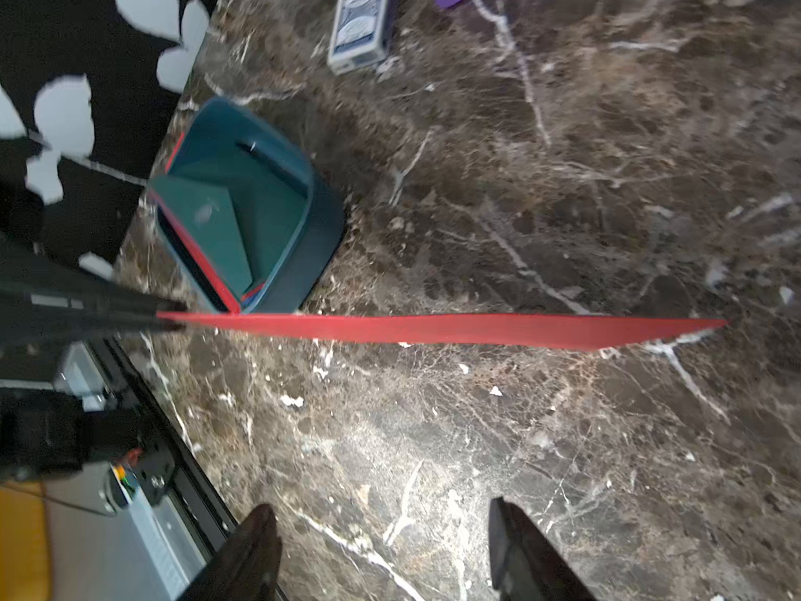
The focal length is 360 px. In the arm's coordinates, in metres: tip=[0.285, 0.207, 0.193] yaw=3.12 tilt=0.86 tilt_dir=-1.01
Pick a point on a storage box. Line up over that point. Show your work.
Storage box: pixel (317, 229)
Spot straight below the gripper: (525, 446)
Error right in the picture ~ -0.151 m
Error up in the picture ~ 0.167 m
Picture right, in the arm's axes = (cos(yaw), sin(yaw)) = (cos(3.12), sin(3.12)) = (-1.000, 0.022)
Picture up, in the arm's axes = (-sin(yaw), cos(yaw)) = (-0.022, -1.000)
Move = error right * picture right + error up * picture up = -0.151 * (-1.000, 0.022) + 0.167 * (-0.022, -1.000) = (0.147, -0.170) m
Goal = tip + move = (0.285, 0.207) + (0.147, -0.170) = (0.432, 0.037) m
Length of the move = sqrt(0.147**2 + (-0.170)**2) = 0.225 m
Already lined up (within 0.02 m)? 0.225 >= 0.02, so no
